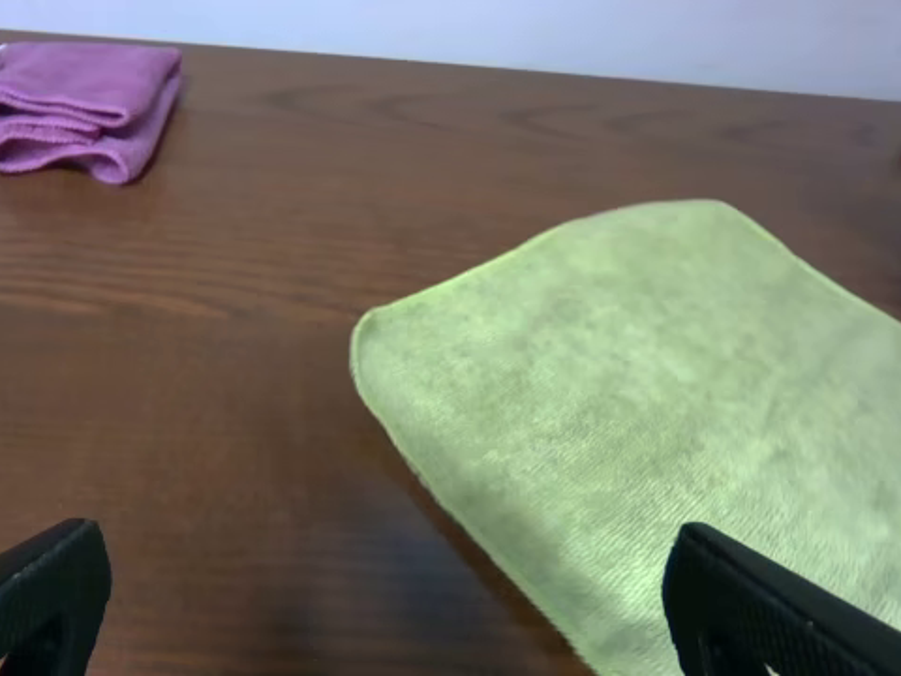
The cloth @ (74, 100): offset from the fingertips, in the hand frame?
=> Shift 186 millimeters left, 41 millimeters up and 321 millimeters forward.
